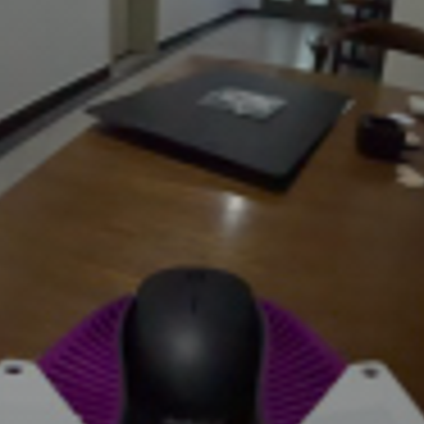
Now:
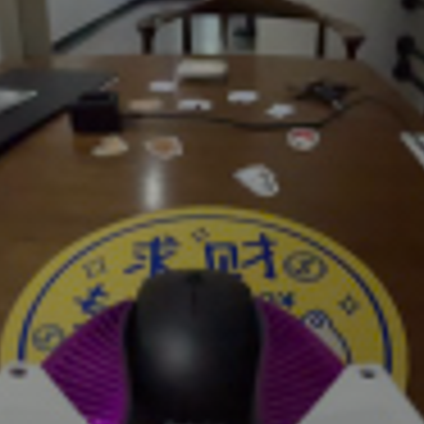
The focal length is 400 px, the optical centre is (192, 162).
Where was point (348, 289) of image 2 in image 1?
out of view
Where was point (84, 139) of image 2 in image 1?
[373, 163]
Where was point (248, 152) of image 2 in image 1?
out of view
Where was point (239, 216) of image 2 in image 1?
out of view
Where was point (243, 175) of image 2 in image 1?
out of view
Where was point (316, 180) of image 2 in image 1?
out of view
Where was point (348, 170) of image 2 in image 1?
out of view
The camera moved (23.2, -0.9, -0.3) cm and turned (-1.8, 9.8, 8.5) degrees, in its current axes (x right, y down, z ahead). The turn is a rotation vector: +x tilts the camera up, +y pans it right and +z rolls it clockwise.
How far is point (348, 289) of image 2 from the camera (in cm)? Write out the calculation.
Same point in image 1: out of view, so can't triangulate
Depth: about 21.9 cm
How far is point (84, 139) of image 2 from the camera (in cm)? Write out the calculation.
Same point in image 1: (373, 163)
Lens distortion: too large to triangulate
Depth: about 41.0 cm
